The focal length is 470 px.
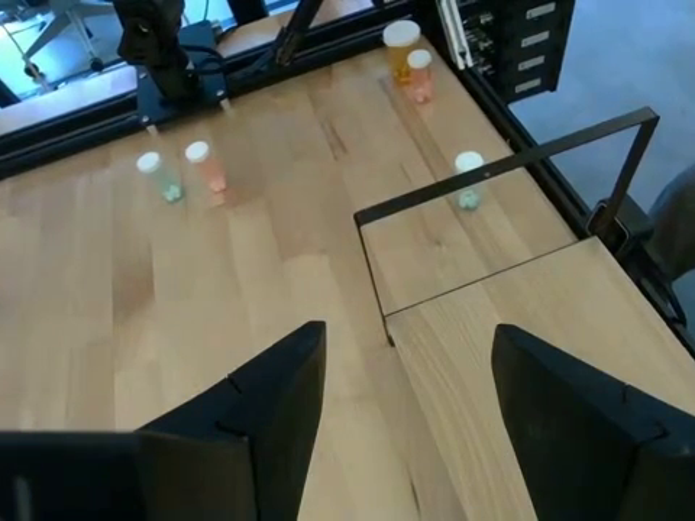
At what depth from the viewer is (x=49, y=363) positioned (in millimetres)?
491

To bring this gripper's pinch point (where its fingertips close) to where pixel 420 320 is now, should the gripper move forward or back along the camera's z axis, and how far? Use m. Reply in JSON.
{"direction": "forward", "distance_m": 0.277}

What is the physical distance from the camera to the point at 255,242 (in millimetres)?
525

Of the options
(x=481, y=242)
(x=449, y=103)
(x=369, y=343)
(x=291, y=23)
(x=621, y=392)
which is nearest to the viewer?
(x=621, y=392)

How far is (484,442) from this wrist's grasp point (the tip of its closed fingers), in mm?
256

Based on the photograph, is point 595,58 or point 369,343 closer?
point 369,343

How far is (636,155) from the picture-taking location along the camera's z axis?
1.017 feet

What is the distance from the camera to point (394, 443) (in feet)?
1.250

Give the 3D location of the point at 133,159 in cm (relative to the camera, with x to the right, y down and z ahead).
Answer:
(-28.7, -13.5, 64.3)

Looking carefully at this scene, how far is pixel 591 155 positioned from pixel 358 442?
131.9 cm

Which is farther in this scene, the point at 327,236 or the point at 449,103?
the point at 449,103

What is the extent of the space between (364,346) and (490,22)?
1.783 feet

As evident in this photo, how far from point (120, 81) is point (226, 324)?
1.570 feet

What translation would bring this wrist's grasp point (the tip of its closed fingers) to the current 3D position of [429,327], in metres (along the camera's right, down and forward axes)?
(0.052, 0.035, 0.271)

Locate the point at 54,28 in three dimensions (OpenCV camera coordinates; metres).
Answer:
(-1.470, -1.167, 2.410)

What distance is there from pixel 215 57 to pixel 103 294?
37.5 cm

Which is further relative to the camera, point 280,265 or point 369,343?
point 280,265

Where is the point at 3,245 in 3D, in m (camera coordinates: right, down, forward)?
(-0.429, -0.019, 0.601)

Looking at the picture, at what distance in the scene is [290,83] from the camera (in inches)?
26.39

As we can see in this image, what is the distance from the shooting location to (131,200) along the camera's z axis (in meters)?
0.601

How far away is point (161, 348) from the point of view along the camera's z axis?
18.71 inches

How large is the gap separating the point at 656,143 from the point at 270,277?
4.746 feet

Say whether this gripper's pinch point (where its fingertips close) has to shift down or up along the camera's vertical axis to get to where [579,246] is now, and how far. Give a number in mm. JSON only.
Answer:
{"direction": "up", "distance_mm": 32}

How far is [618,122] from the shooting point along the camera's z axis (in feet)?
0.934

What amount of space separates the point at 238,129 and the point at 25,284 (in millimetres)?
316

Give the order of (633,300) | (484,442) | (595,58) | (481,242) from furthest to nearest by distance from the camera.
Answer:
(595,58), (481,242), (633,300), (484,442)

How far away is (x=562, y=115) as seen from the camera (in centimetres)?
155.1
